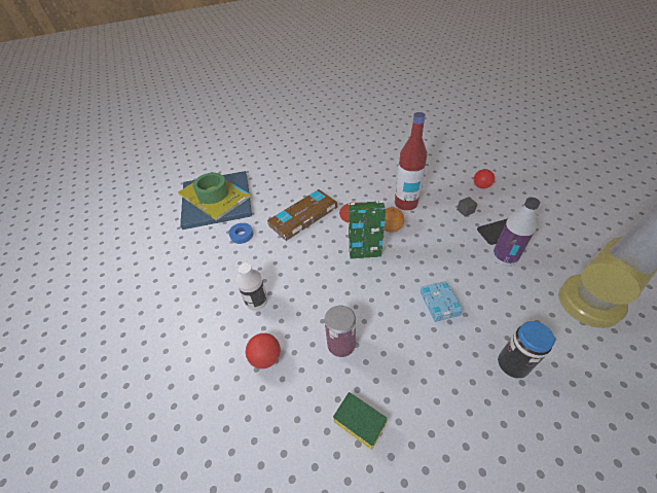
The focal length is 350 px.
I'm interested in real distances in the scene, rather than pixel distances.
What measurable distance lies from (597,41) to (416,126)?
1.799 meters

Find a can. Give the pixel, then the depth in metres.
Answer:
[340, 330], 0.708 metres

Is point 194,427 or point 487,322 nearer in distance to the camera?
point 194,427

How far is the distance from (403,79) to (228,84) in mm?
886

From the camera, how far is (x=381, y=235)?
92.0 cm

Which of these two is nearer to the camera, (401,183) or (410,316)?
(410,316)

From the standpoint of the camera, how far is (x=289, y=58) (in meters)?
1.989

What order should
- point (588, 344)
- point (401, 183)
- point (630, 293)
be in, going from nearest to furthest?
1. point (630, 293)
2. point (588, 344)
3. point (401, 183)

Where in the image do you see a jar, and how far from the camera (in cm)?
[525, 349], 66.4 cm

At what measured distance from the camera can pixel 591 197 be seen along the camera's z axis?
1.106 m

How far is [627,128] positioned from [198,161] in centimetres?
166.3

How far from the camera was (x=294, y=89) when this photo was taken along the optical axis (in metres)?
1.723

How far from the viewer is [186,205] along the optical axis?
3.766 ft

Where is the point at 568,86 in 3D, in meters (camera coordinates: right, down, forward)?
(1.095, -0.729, 1.595)

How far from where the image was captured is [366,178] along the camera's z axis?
122.6cm

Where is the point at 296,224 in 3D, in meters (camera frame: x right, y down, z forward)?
(-0.096, -0.065, 1.053)

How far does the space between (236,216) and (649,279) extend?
3.402ft

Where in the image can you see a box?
[301, 214]

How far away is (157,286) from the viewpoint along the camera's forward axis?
3.145 feet

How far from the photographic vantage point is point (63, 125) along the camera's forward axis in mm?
1598
